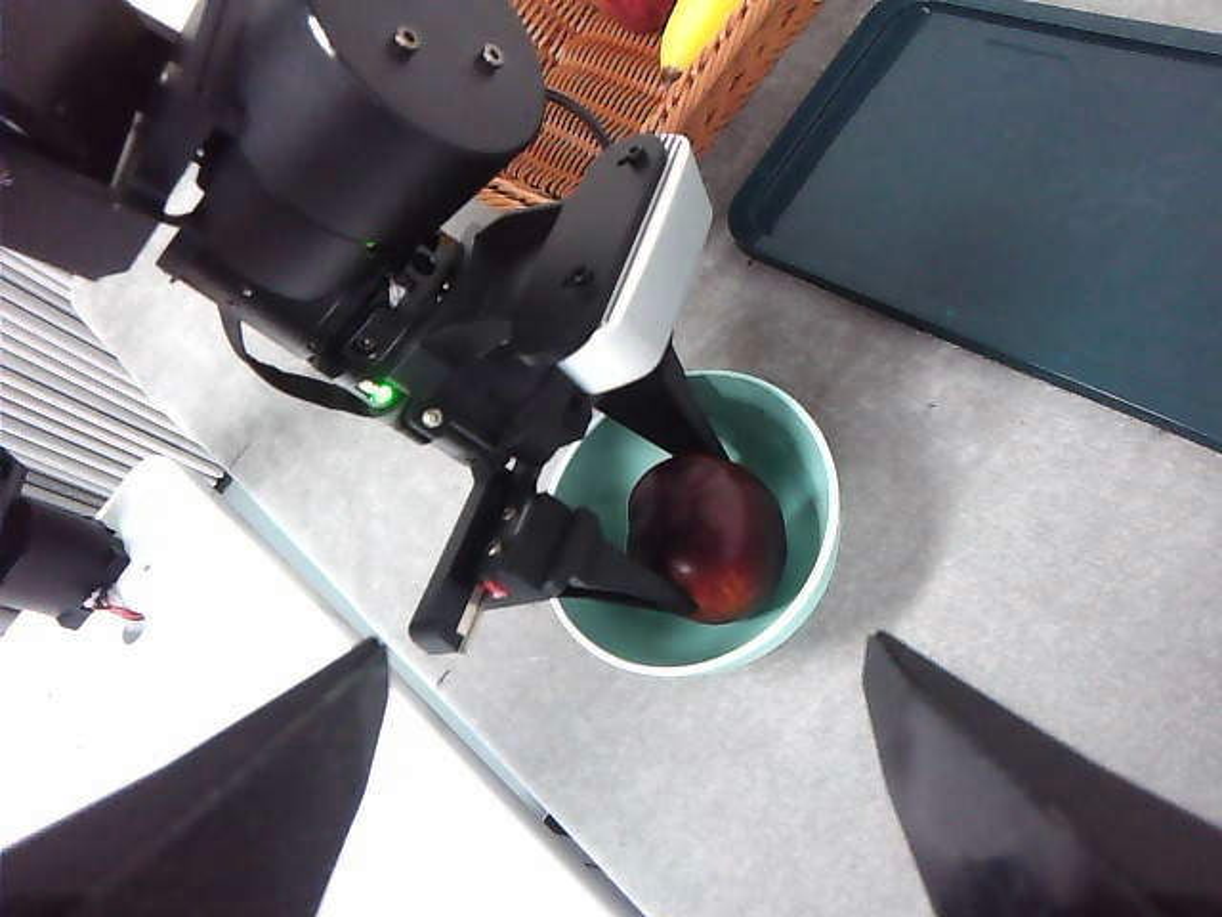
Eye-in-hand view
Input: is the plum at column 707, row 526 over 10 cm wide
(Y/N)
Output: N
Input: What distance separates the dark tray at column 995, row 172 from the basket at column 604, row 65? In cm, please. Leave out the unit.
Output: 24.0
